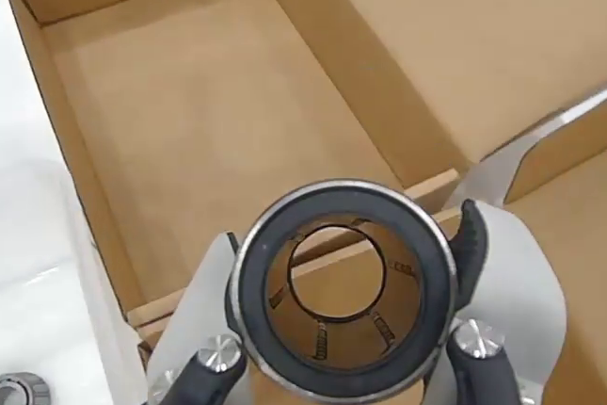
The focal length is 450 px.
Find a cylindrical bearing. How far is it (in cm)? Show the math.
Location: (362, 354)
Opposite edges: (311, 399), (374, 184)
Apparent size = √((374 − 311)² + (399 − 184)²) = 224 px
True size ≈ 4.9 cm
Distance from the camera = focal length × true size / apparent size = 450 × 4.9 / 224 = 9.8 cm
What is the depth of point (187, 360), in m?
0.091
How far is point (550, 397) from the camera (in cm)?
25.5
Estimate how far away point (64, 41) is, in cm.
36.9
